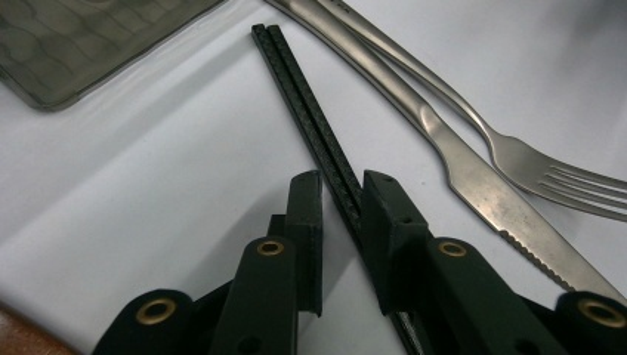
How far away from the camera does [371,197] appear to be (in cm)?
8.7

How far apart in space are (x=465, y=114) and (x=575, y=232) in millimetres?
67

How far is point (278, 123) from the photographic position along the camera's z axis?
0.137m

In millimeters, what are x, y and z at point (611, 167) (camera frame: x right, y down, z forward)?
(139, -5, 149)

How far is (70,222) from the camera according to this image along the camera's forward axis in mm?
110

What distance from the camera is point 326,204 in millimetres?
124

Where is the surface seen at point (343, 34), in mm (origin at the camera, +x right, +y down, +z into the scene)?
(15, -70, 156)

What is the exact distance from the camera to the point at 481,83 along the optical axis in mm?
163

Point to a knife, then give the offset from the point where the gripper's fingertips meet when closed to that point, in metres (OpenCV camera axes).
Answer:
(481, 184), offset (0.060, -0.005, 0.020)

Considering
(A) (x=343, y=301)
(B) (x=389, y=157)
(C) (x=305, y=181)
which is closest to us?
(C) (x=305, y=181)

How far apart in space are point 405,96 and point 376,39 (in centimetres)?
3.7

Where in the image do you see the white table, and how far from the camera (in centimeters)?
(163, 184), 11.9 centimeters

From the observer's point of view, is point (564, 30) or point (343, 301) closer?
point (343, 301)

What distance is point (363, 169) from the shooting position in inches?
5.22

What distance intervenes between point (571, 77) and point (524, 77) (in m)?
0.029

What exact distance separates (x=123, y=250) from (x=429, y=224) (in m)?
0.112

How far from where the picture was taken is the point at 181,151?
12.6 centimetres

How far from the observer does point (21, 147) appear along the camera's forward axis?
11.8 centimetres

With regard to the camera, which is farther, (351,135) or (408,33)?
(408,33)

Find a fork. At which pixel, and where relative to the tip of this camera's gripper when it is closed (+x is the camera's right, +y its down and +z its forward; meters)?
[547,173], offset (0.092, -0.009, 0.025)
